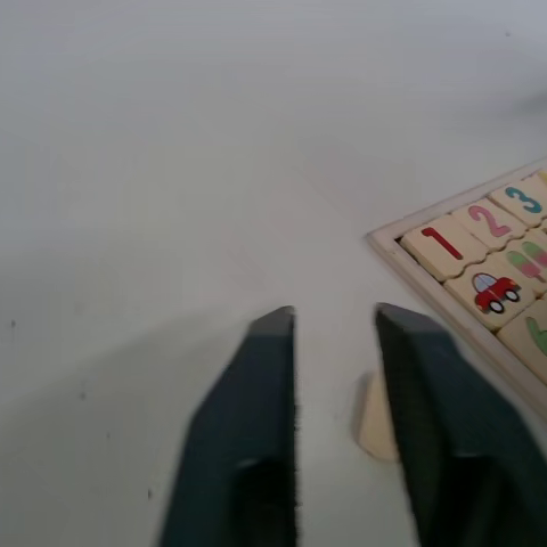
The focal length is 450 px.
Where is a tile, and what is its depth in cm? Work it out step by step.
Position in the image: (439, 244)
Endpoints: (422, 225), (464, 266)
Size in the image = √((464 − 422)² + (266 − 225)²) = 59 px
Actual size ≈ 2.6 cm
Depth = focal length × actual size ÷ size in the image = 450 × 2.6 ÷ 59 = 19.8 cm
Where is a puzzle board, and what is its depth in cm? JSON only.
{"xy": [536, 261], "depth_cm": 20.7}
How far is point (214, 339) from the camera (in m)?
0.15
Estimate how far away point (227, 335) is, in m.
0.15
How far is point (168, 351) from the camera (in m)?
0.14
